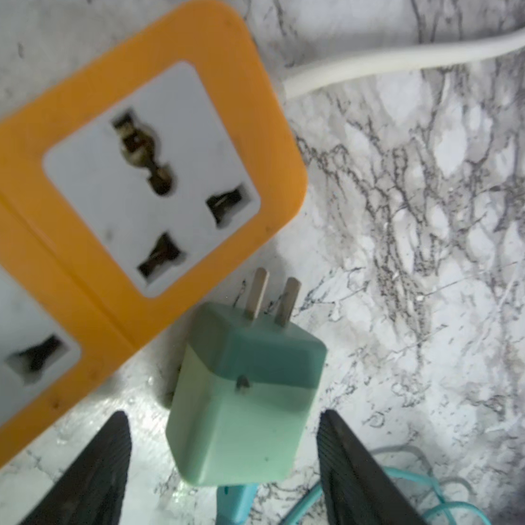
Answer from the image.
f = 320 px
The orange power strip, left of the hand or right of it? Left
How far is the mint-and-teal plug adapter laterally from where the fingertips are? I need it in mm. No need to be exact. Right by 8 millimeters
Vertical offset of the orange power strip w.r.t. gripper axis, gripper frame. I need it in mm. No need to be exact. Up by 65 millimeters
